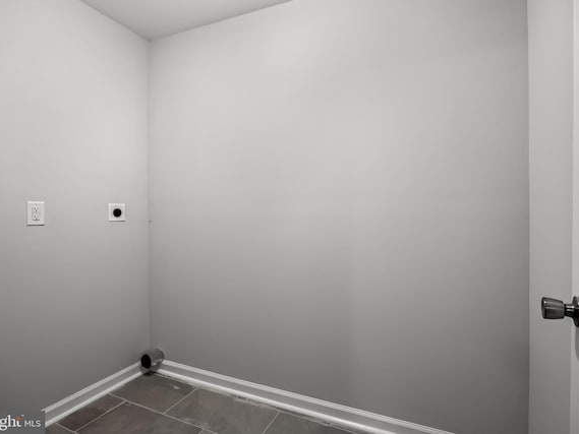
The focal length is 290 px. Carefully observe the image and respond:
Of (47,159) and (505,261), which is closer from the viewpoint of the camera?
(505,261)

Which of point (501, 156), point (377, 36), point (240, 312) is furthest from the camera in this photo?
point (240, 312)

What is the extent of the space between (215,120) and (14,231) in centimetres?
123

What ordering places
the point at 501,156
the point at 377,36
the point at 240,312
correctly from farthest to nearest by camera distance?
the point at 240,312
the point at 377,36
the point at 501,156

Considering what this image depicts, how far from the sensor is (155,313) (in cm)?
220

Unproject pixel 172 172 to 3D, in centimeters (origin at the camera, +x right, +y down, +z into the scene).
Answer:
(-84, -32, 211)

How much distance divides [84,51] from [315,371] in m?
2.38

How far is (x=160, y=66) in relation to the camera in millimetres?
2158

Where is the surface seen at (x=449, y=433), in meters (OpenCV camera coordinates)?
(0.79, 1.07, 1.39)

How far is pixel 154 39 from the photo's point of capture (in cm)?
219

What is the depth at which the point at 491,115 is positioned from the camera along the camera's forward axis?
4.25ft

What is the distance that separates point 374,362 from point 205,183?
4.98 ft

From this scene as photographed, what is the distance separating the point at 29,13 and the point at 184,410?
2329 mm

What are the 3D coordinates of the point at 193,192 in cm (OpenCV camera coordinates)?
(-66, -17, 203)

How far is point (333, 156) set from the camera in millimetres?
1612

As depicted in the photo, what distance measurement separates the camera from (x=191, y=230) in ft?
6.69

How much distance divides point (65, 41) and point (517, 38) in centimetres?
237

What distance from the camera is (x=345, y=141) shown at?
1583mm

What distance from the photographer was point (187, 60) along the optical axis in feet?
6.73

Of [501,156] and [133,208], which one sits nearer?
[501,156]

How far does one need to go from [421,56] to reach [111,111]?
1.94 meters

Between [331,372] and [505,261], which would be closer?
[505,261]

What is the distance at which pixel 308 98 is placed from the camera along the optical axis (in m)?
1.66
